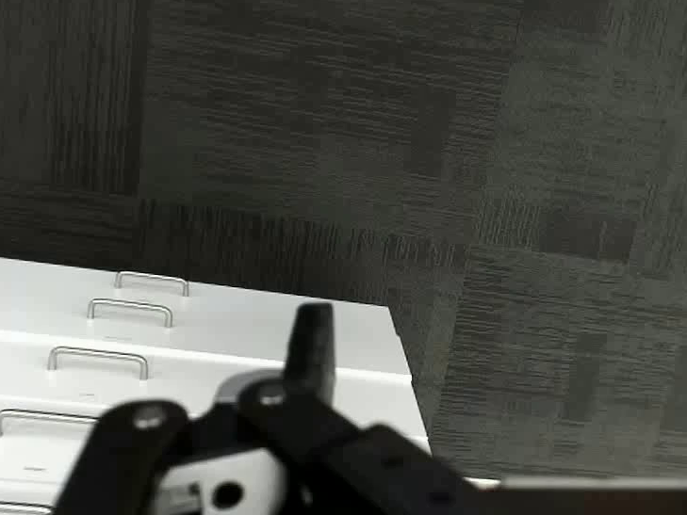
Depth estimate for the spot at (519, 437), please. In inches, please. 55.0
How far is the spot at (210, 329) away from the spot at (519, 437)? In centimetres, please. 72.3
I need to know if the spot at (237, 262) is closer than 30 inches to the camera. Nope
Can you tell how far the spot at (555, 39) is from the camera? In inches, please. 47.0
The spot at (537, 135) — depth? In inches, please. 48.9
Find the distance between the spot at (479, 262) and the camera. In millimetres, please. 1305
